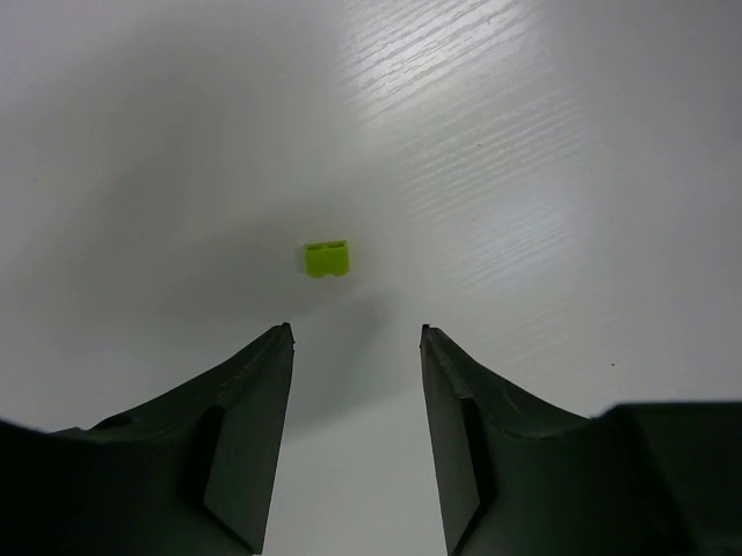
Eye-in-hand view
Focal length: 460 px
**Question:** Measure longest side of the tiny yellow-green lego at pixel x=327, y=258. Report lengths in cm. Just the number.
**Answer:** 1.6

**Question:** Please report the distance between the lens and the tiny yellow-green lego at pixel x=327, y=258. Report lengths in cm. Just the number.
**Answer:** 16.5

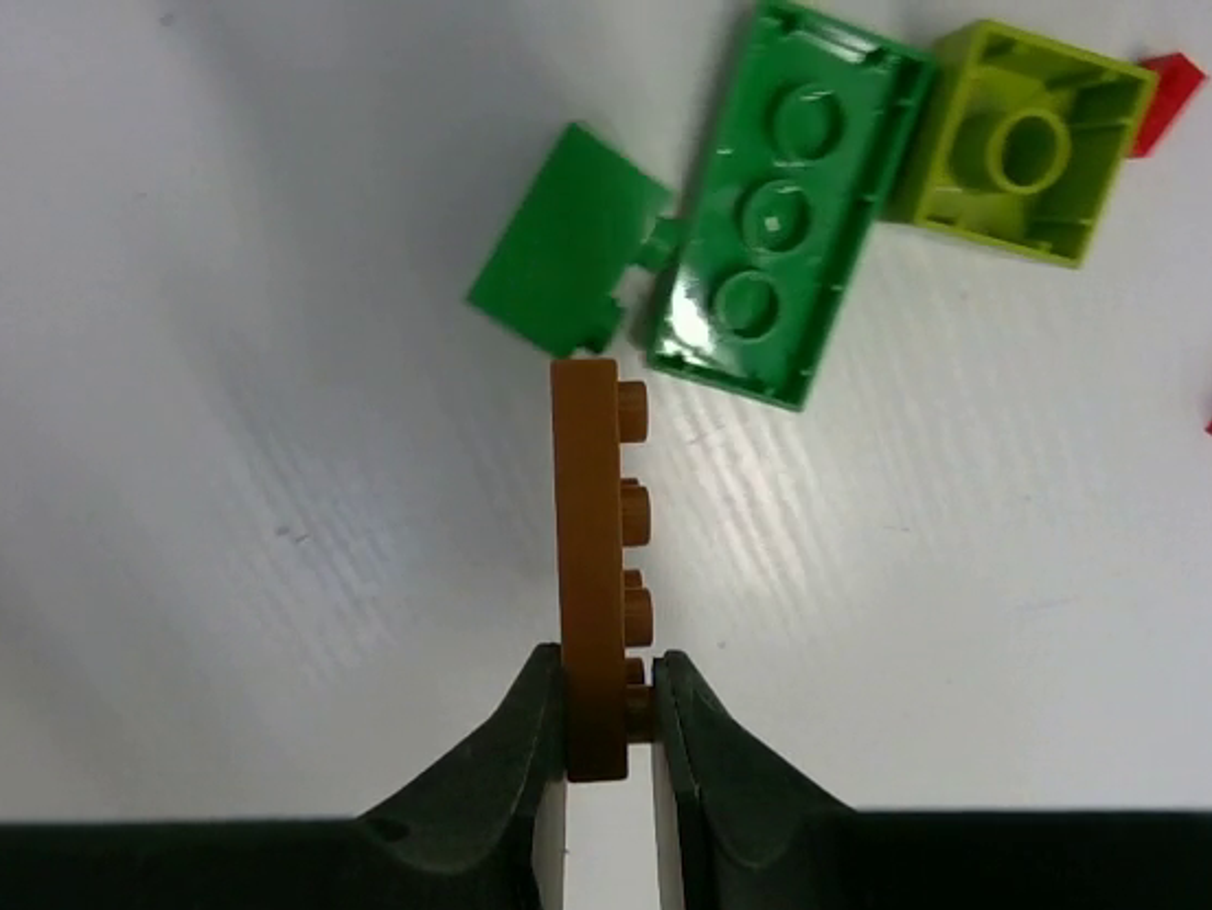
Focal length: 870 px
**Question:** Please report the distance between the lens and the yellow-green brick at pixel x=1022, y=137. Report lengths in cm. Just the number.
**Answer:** 14.4

